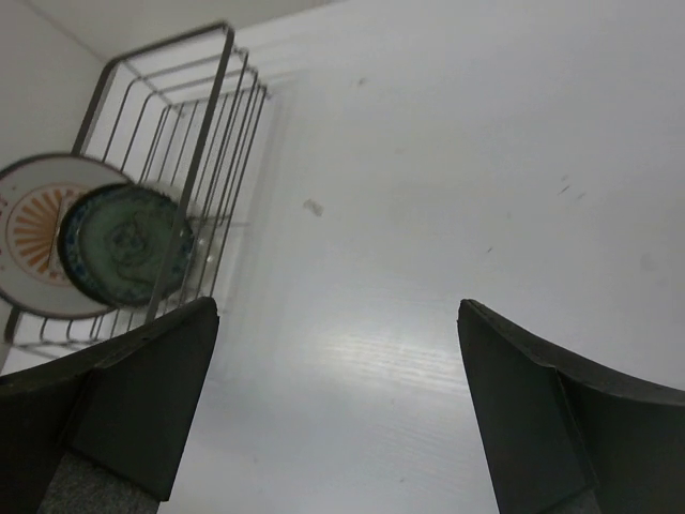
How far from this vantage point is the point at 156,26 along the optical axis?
0.693 meters

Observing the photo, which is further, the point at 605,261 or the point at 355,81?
the point at 355,81

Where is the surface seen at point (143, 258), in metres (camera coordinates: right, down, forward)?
(-0.253, 0.006, 0.508)

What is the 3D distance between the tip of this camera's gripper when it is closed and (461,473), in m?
0.254

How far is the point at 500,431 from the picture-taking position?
10.6cm

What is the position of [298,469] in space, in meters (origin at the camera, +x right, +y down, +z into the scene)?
(-0.051, 0.203, 0.393)

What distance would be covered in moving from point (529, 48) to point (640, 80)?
108 mm

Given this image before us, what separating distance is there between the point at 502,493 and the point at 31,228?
55.2 cm

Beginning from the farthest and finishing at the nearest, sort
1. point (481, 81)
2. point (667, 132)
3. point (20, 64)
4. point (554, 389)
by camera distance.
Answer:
1. point (20, 64)
2. point (481, 81)
3. point (667, 132)
4. point (554, 389)

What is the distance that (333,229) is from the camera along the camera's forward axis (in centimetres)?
45.9

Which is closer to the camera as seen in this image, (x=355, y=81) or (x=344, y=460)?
(x=344, y=460)

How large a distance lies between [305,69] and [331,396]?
419 mm

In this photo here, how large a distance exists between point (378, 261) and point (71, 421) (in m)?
0.357

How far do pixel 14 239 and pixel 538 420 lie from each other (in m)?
0.559

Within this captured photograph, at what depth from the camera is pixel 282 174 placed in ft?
1.707

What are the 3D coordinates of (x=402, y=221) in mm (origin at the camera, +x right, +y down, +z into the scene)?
(51, -33, 422)

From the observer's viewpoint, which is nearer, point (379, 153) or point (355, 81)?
point (379, 153)

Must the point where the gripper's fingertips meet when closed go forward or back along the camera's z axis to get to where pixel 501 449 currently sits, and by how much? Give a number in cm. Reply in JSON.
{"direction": "back", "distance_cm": 4.4}

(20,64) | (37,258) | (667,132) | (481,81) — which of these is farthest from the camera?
(20,64)

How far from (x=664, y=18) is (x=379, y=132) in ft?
0.897

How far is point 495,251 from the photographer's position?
1.216 ft

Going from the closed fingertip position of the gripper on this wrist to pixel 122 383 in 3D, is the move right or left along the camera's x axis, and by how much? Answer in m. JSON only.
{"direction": "left", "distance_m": 0.043}

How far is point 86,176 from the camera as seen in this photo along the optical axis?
50.9cm

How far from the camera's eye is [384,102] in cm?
48.0

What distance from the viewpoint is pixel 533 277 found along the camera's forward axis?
0.349m

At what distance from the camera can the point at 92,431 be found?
79mm

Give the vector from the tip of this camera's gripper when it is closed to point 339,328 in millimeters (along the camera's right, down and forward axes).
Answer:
(-6, 55, 269)
